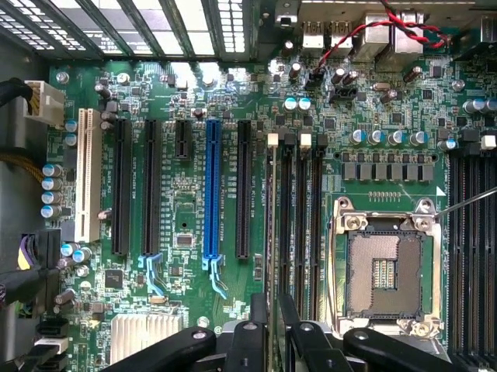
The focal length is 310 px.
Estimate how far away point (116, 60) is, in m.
0.212
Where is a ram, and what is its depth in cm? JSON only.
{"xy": [270, 232], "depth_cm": 18.9}
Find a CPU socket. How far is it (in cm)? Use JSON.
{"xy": [384, 268], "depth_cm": 20.7}
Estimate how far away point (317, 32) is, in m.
0.195
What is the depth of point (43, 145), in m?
0.211
